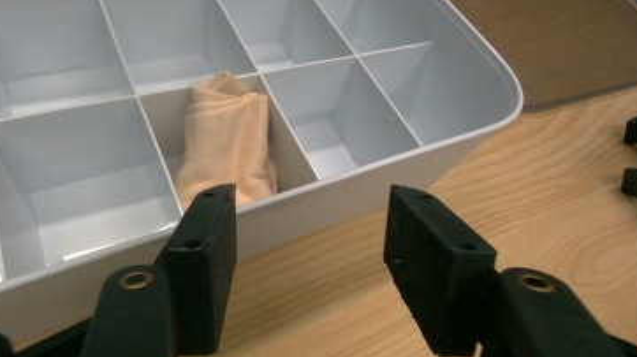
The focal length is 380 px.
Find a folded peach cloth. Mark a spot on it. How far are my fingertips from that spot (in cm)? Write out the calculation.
Where the fingertips would meet: pixel (309, 219), depth ≈ 11.4 cm
Folded peach cloth: pixel (227, 141), depth ≈ 18.3 cm
Ahead = object depth - fingertip depth = 18.3 - 11.4 = 6.9 cm
Right of the fingertips ≈ -3.3 cm
Down from the fingertips ≈ -3.2 cm
Total distance = sqrt(ahead^2 + right^2 + down^2) = sqrt(6.9^2 + (-3.3)^2 + (-3.2)^2) = 8.3 cm
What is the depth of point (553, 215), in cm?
26.4
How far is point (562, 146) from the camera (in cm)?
30.3
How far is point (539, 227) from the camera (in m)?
0.26
